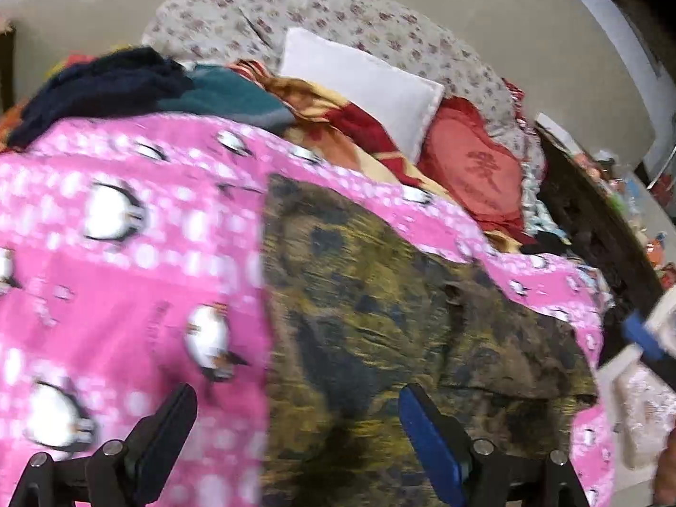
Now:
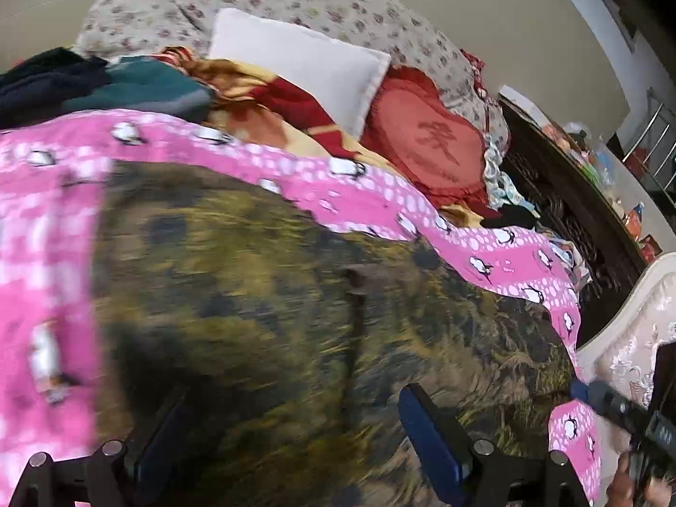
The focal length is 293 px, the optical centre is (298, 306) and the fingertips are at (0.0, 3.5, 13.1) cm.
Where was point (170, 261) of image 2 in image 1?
[332, 266]
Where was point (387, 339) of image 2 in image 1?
[475, 337]
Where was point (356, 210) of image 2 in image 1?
[426, 235]
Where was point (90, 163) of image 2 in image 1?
[223, 168]
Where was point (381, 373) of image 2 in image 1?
[468, 362]
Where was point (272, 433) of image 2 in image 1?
[392, 405]
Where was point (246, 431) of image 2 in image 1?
[376, 403]
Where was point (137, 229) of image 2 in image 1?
[302, 236]
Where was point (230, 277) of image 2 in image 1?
[374, 283]
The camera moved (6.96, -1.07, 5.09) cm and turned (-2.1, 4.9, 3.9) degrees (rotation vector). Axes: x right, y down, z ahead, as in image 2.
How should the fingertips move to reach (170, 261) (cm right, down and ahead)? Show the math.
Same point in image 1: (332, 266)
Lens distortion: small
With the camera's turn undone = (332, 266) rotated by (2.1, -4.9, -3.9) degrees = (304, 254)
Parallax in x = 304 − 170 = 134 px
Pixels from centre = 304 − 298 = 6 px
Depth = (focal length × move right − pixels from centre × move ahead) ÷ parallax = (293 × 6.96 − 6 × 5.09) ÷ 134 = (2039.28 − 30.54) ÷ 134 = 2008.74 ÷ 134 = 15.0 cm
Right of the camera ≈ -7.1 cm
Down from the camera ≈ -2.5 cm
Offset = (right, down, depth) − fingertips = (-7.1, -2.5, 15.0) − (0.0, 3.5, 13.1) = (-7.1, -6.0, 1.9) cm
Between the fingers? no
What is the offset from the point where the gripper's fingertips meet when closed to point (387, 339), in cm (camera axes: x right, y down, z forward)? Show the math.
Same point in image 1: (475, 337)
Lens distortion: too large to triangulate
Estimated depth ≈ 16.5 cm
Right of the camera ≈ 5.2 cm
Down from the camera ≈ 2.0 cm
Offset = (right, down, depth) − fingertips = (5.2, 2.0, 16.5) − (0.0, 3.5, 13.1) = (5.2, -1.5, 3.4) cm
Between the fingers? no
